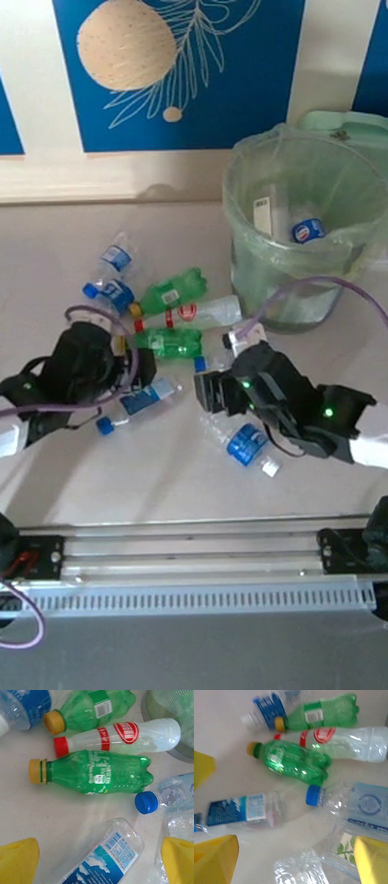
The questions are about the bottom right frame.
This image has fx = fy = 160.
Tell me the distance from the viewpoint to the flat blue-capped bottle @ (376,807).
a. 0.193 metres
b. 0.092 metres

a.

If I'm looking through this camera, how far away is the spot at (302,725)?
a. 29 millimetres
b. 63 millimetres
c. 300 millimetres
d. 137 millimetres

c.

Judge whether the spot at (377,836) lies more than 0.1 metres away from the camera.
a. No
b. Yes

b.

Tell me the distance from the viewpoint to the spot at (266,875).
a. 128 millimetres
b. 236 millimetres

b.

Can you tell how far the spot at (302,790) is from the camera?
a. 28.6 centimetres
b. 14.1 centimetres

a.

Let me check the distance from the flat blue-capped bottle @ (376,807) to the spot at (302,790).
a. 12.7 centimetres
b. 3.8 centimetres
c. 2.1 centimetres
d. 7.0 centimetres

a.

